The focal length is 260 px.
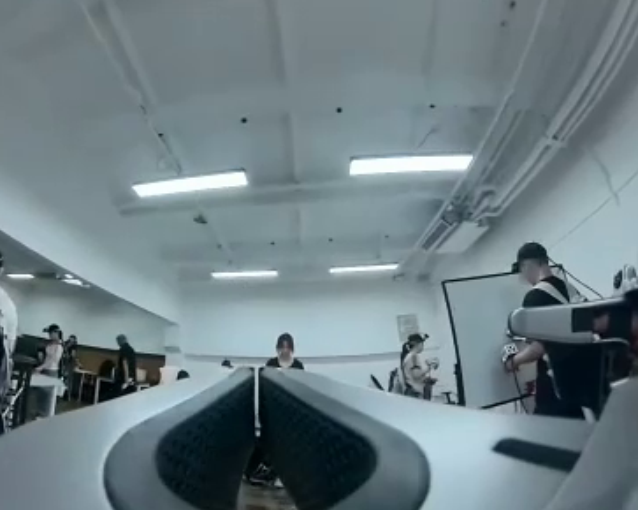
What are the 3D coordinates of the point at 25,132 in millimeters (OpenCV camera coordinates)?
(-3153, -1370, 1625)

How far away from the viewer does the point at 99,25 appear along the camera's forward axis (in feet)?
4.597

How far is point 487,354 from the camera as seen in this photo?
1770 millimetres

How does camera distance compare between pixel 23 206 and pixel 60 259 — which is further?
pixel 60 259

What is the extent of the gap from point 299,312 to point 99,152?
16.251 ft

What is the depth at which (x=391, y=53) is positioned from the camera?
2.320m

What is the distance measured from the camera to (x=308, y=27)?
199.1cm

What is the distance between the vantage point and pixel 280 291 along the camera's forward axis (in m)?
6.103

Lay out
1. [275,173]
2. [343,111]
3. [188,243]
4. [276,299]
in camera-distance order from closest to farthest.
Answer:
[343,111]
[275,173]
[188,243]
[276,299]

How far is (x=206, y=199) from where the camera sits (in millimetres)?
3626

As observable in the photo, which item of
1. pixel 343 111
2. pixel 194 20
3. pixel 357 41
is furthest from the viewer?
pixel 343 111

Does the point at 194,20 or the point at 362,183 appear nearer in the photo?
the point at 194,20

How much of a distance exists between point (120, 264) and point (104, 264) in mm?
396

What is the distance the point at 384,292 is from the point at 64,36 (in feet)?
22.668

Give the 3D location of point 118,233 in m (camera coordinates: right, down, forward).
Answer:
(-3.249, -0.342, 3.539)

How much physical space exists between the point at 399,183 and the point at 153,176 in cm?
359.7

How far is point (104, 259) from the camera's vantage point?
10.494 feet

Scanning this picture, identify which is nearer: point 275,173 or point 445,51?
point 445,51

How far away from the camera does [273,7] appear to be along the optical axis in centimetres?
179.3

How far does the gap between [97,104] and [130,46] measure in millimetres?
874

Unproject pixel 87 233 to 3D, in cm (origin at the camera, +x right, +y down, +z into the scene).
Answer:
(-320.8, -28.4, 280.9)

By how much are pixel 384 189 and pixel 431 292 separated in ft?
11.451

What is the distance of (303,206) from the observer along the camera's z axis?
4.182 meters
